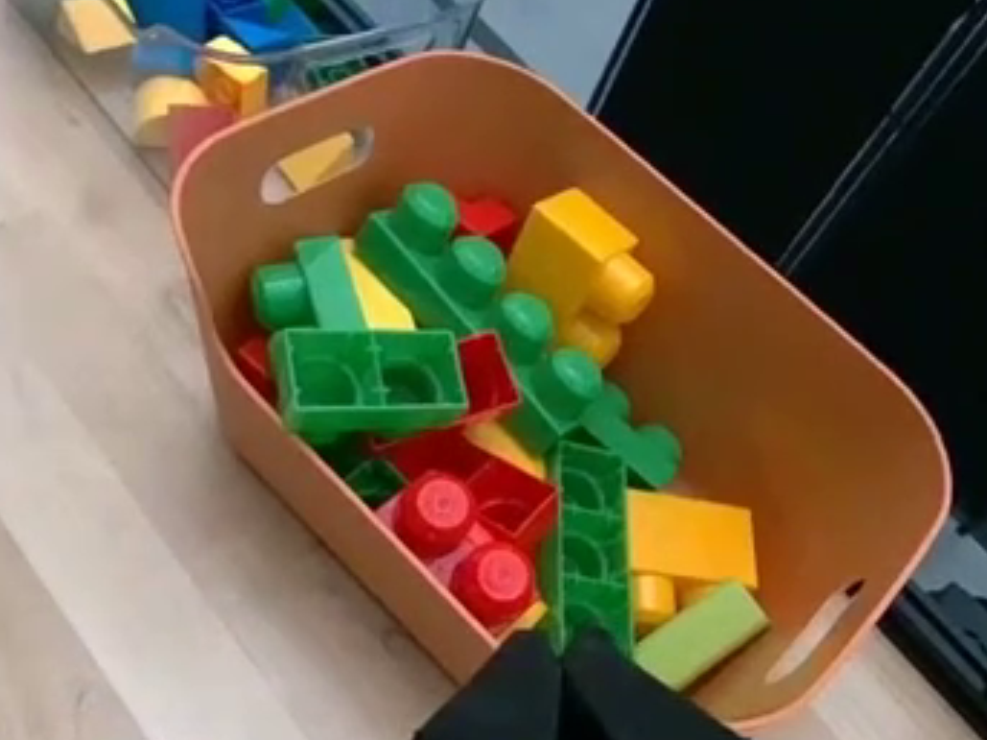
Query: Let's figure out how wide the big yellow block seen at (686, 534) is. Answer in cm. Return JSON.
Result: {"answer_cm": 3.7}
